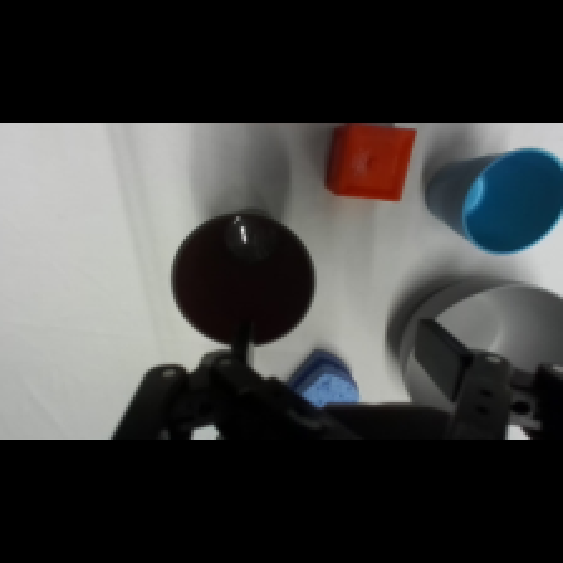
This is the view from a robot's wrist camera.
[request] Which one is closer up, the spot at (456,154) or the spot at (114,358)?
1) the spot at (114,358)
2) the spot at (456,154)
[reply] 2) the spot at (456,154)
[request] Give me the depth of the spot at (142,343).
1) 16.4 cm
2) 172.7 cm
3) 36.0 cm
4) 78.8 cm
[reply] 3) 36.0 cm
[request] Could you figure out which of the spot at (536,187) and the spot at (426,292) is farther away?
1) the spot at (536,187)
2) the spot at (426,292)
[reply] 2) the spot at (426,292)
[request] How far away does the spot at (26,290) sit from the point where this was shot?
1) 33.3 cm
2) 21.1 cm
[reply] 1) 33.3 cm
